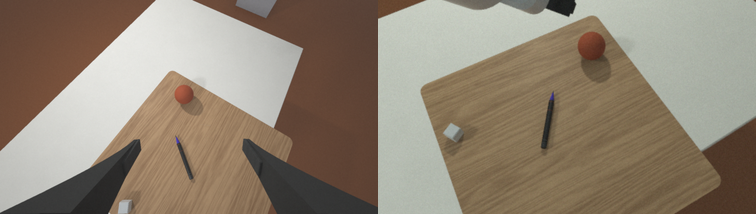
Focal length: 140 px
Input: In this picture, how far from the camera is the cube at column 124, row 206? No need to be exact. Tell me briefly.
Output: 318 millimeters or so.
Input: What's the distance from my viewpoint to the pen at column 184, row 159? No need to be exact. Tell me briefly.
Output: Approximately 368 millimeters.
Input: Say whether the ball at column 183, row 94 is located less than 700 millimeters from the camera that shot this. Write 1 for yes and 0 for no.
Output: 1
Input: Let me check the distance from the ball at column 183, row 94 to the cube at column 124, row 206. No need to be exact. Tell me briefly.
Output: Close to 300 millimeters.
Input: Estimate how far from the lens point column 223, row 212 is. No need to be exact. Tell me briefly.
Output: Roughly 340 millimeters.
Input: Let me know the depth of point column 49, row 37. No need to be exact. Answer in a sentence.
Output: That's 1348 millimeters.
